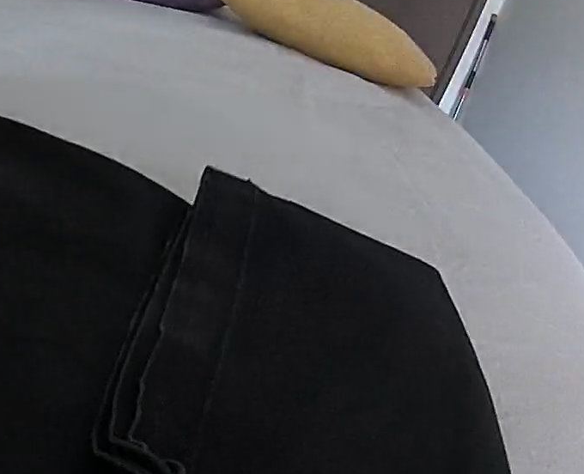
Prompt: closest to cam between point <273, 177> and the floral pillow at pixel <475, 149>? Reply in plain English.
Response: There isn't a floral pillow in this view.

Prompt: Give a pixel on a yellow pillow, and its distance along the optical axis in m.
Response: <324, 27>, 0.946 m

